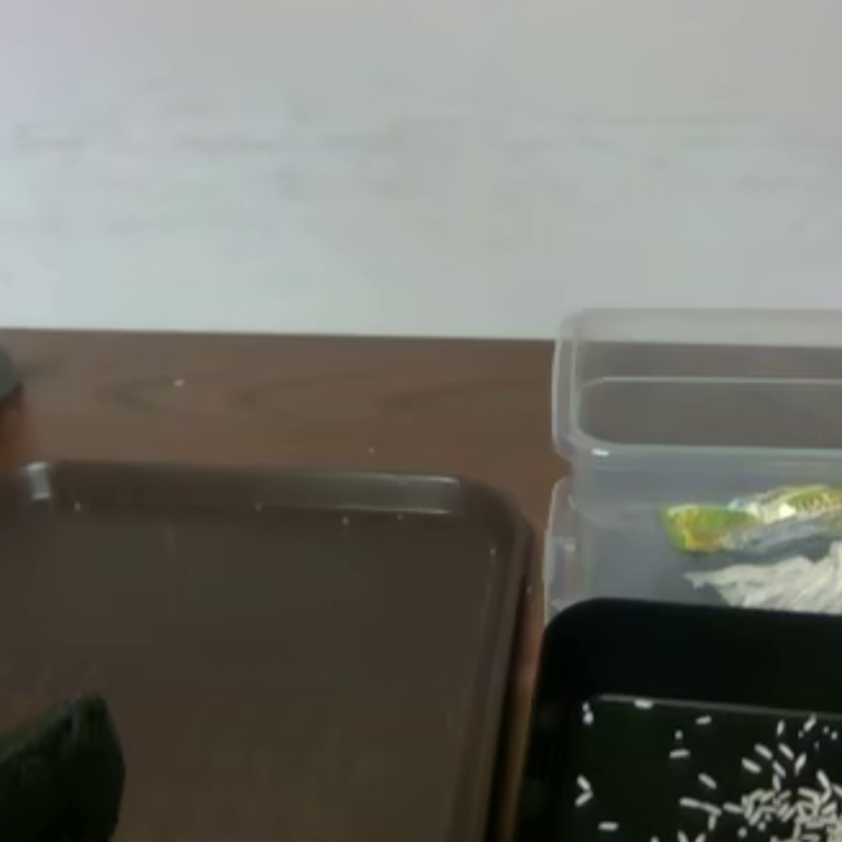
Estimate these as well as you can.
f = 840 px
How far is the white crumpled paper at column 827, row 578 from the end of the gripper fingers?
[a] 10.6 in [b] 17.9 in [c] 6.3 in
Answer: a
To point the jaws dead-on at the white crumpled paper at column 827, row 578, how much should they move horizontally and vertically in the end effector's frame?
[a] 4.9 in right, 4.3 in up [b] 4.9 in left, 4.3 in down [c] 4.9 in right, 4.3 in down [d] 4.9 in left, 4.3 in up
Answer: c
